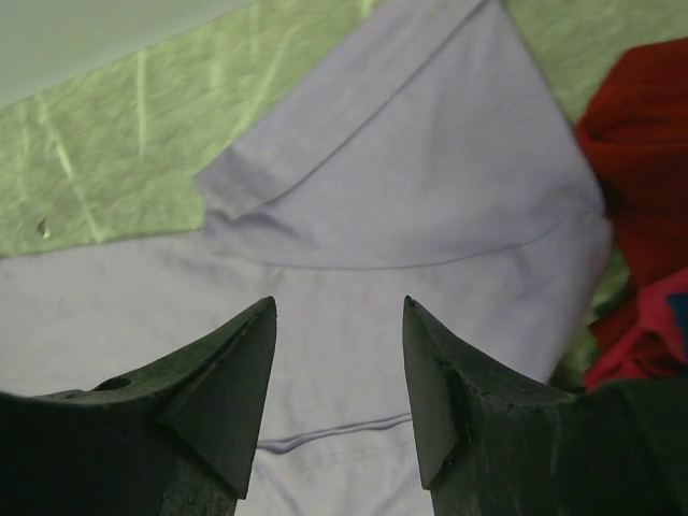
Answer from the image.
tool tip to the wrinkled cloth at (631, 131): 156mm
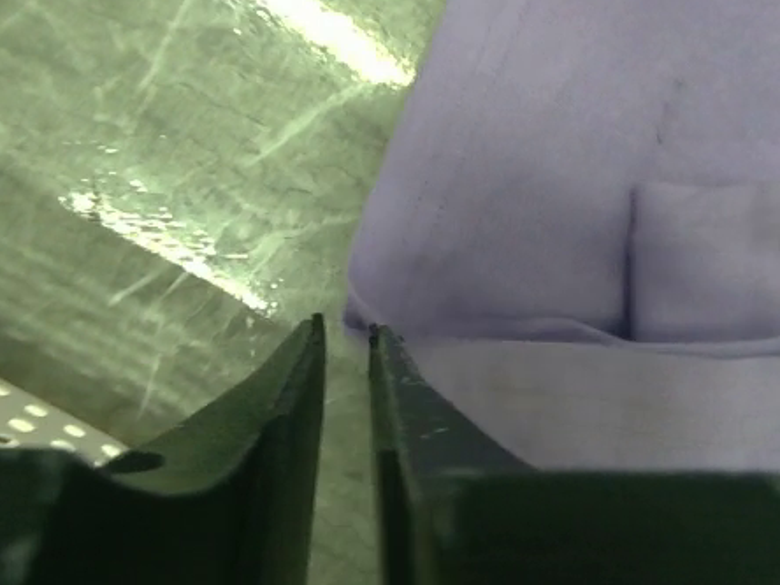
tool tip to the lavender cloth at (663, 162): 101mm
